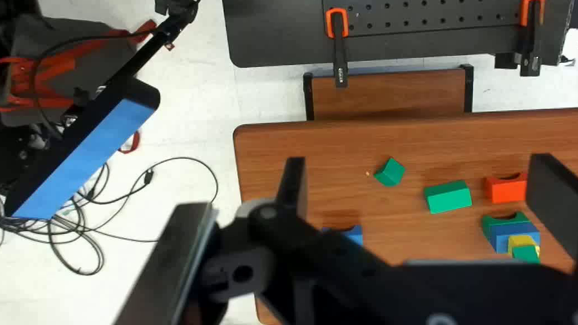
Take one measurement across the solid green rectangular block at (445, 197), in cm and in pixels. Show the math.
Real span ≈ 6.2 cm
Edge pixels: (427, 201), (470, 192)
Span in pixels = sqrt((470 - 427)^2 + (201 - 192)^2) = 44 px
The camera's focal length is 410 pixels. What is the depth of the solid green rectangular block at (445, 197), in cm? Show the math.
Distance from the camera = focal length * real span / span in pixels = 410 * 6.2 / 44 = 57.8 cm
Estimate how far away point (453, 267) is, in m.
0.095
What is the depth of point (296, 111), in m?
1.430
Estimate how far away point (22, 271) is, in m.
1.620
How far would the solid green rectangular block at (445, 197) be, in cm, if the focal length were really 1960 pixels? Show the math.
Distance from the camera = focal length * real span / span in pixels = 1960 * 6.2 / 44 = 276.2 cm
